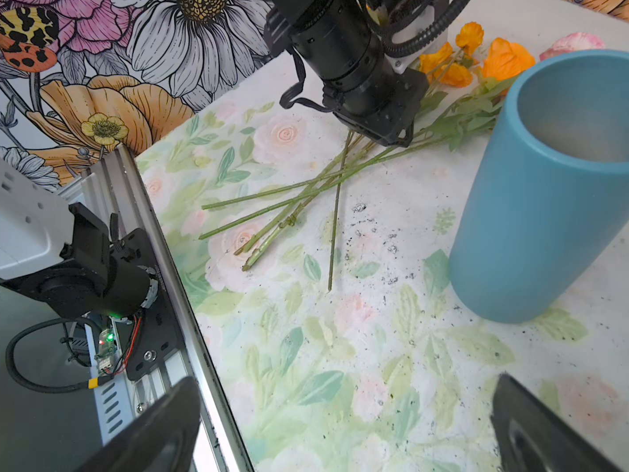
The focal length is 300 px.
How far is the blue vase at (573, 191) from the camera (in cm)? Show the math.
True size: about 8.0 cm
Opposite edges: (495, 126), (619, 230)
Size in the image = sqrt((619 - 495)^2 + (230 - 126)^2) = 162 px
Depth = focal length * true size / size in the image = 300 * 8.0 / 162 = 14.8 cm
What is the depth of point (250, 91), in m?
0.546
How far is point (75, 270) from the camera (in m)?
0.267
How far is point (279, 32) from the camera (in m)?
0.214
